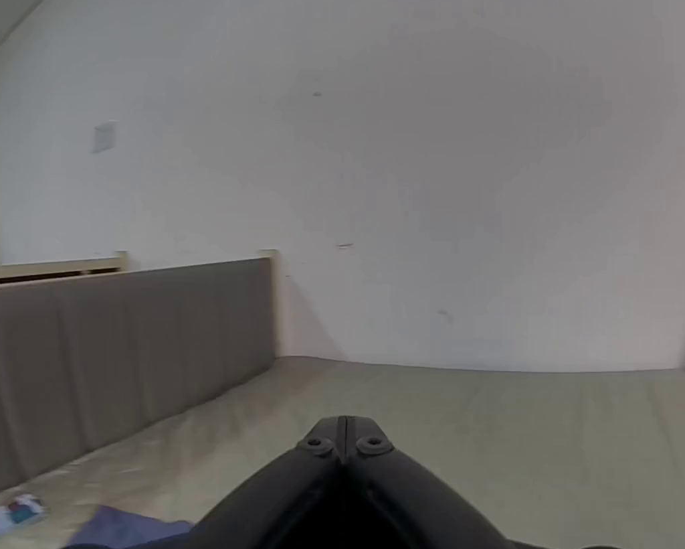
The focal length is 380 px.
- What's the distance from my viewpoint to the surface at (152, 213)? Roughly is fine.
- Roughly 157 centimetres.
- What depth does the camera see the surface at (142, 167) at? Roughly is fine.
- Roughly 158 centimetres.
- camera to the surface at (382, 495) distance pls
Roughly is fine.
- Roughly 7 centimetres.
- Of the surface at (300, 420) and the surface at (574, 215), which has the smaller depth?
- The surface at (300, 420).
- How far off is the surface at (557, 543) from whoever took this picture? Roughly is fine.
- Roughly 38 centimetres.
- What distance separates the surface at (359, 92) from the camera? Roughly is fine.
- Roughly 119 centimetres.
